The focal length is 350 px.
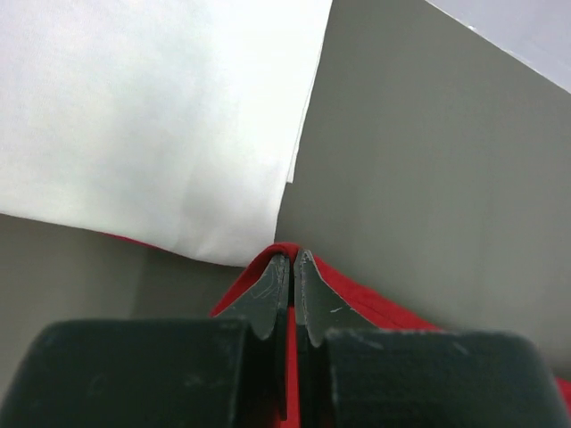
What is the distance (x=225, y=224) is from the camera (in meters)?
0.202

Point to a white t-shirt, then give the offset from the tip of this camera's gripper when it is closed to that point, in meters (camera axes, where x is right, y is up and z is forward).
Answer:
[153, 117], offset (-0.075, 0.071, 0.037)

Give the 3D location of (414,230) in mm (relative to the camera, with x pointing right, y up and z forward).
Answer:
(99, -13, 278)

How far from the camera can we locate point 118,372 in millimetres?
31

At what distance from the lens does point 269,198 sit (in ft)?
0.692

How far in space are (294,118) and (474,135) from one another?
7.39 inches

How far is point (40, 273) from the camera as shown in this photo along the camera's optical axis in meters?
0.186

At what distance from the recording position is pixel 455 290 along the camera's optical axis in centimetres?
28.8

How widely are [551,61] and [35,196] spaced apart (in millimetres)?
435

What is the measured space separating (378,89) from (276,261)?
0.204 meters

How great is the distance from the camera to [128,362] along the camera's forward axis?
3.2 centimetres

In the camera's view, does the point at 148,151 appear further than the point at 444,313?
No

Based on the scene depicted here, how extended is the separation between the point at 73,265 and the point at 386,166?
0.730ft

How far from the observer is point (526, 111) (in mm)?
340

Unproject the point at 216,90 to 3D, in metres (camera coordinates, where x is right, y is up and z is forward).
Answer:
(-0.042, 0.071, 0.200)

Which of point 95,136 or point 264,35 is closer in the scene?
point 95,136

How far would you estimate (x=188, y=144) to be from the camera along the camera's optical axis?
0.193m

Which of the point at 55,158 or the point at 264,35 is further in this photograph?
the point at 264,35
